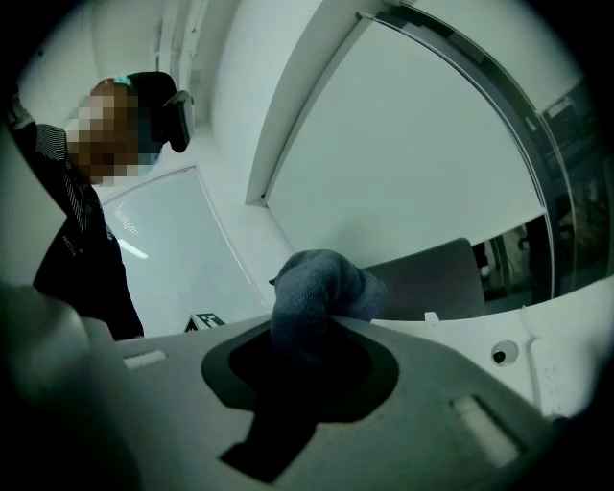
whats closer to the camera pixel 219,143 or pixel 193,267
=> pixel 193,267
Let me know the depth of pixel 314,176.
=> 682 mm
What distance separates pixel 389,229 from the camera?
=> 513 mm
